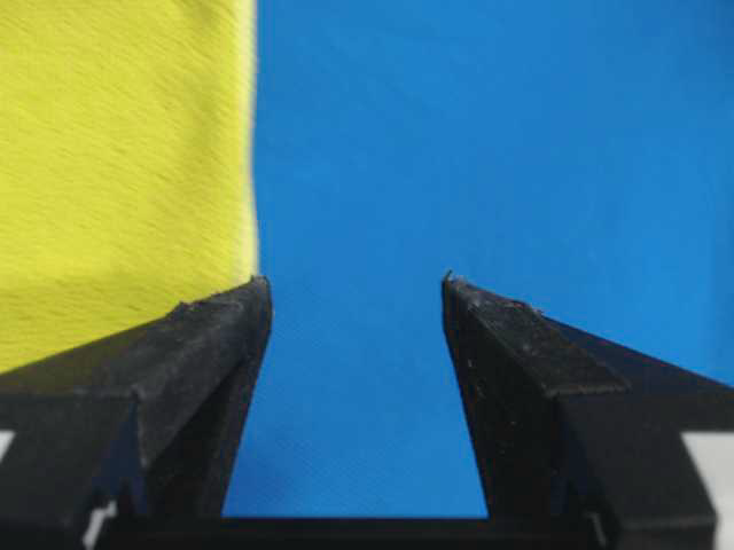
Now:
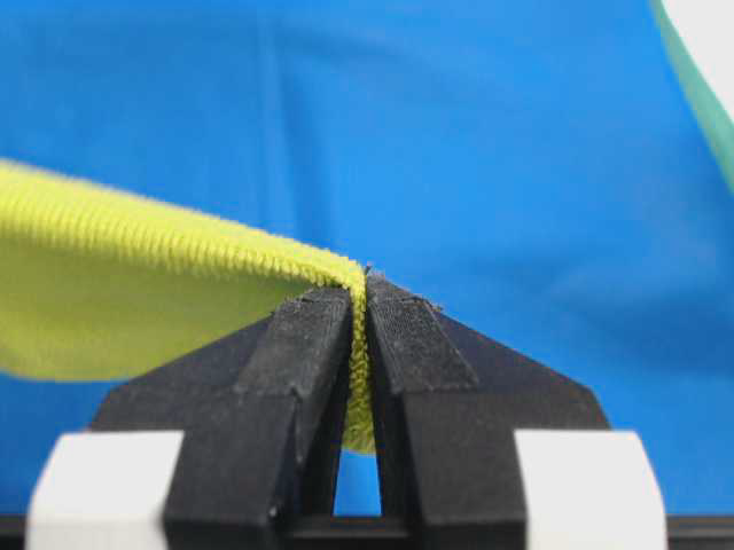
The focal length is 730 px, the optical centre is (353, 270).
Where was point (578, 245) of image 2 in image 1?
out of view
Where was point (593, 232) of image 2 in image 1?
out of view
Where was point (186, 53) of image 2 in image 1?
out of view
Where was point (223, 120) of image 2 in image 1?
out of view
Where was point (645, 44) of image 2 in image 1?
out of view
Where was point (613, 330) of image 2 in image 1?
out of view
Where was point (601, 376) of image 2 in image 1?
out of view
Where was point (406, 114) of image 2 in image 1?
out of view
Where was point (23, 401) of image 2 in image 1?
out of view
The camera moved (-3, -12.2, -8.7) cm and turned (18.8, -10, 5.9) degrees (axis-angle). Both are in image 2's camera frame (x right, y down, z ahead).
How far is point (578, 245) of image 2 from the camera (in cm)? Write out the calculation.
In image 1: out of view, so can't triangulate
Depth ≈ 40.4 cm
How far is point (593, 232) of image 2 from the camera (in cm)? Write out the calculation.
In image 1: out of view, so can't triangulate
Depth ≈ 40.8 cm
